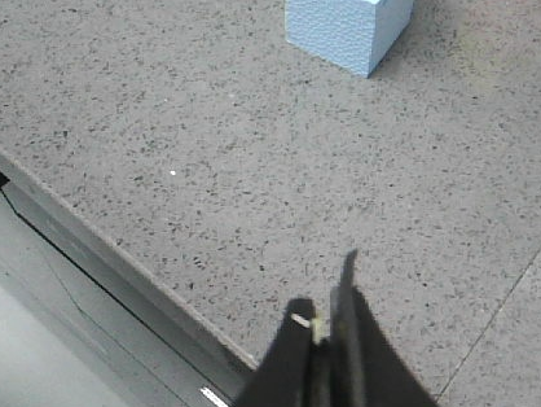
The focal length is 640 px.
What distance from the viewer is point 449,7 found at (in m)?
0.424

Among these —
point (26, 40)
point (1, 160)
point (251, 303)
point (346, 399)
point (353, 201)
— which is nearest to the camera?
point (346, 399)

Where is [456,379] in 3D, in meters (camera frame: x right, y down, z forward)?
(0.084, 0.080, 0.290)

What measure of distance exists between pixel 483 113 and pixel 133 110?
0.679ft

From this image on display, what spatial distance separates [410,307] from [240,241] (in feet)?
0.300

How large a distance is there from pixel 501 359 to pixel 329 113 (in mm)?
166

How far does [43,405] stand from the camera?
1098mm

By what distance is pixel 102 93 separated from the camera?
0.384 meters

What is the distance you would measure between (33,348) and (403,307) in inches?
38.62

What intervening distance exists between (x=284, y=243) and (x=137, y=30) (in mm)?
181

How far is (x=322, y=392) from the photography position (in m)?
0.090

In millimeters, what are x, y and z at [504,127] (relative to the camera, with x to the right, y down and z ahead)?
(138, -45, 367)

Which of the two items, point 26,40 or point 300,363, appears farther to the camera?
point 26,40

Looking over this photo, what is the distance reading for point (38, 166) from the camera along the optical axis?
356 millimetres

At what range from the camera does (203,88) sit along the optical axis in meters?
0.386

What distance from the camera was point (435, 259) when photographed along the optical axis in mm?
322

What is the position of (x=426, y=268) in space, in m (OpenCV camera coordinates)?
(0.079, 0.033, 0.319)

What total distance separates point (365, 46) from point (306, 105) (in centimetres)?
5.0

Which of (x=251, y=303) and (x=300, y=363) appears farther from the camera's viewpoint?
(x=251, y=303)

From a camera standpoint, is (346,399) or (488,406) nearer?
(346,399)

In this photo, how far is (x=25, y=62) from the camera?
0.397 metres

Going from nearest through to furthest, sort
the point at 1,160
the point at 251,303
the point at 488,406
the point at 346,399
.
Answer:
1. the point at 346,399
2. the point at 488,406
3. the point at 251,303
4. the point at 1,160

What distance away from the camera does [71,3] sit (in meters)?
0.426
